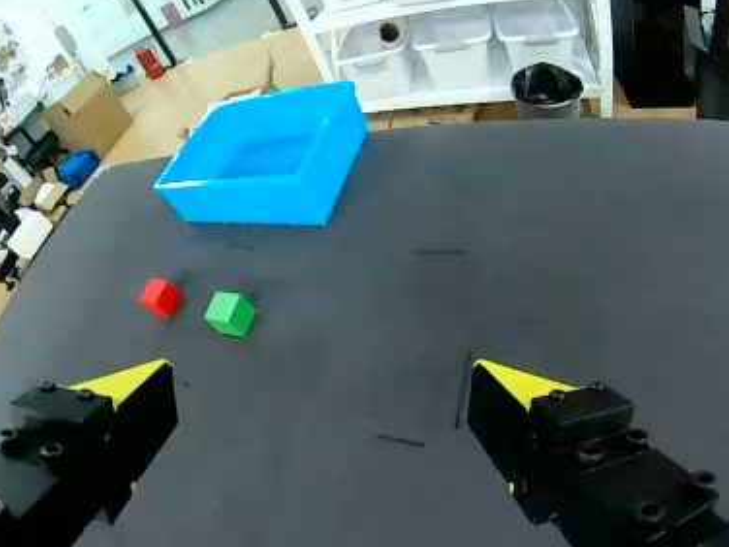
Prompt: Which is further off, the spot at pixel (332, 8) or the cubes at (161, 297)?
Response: My answer is the spot at pixel (332, 8).

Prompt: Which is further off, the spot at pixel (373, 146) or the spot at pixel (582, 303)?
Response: My answer is the spot at pixel (373, 146).

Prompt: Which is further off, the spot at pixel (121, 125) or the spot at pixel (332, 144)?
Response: My answer is the spot at pixel (121, 125).

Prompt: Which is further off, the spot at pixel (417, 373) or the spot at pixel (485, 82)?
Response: My answer is the spot at pixel (485, 82).

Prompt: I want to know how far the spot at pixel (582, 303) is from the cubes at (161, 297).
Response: 39.4 centimetres

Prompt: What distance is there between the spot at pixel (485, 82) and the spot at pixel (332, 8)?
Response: 65.2 centimetres or so.

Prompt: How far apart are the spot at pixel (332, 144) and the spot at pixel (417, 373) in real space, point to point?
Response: About 24.7 centimetres.

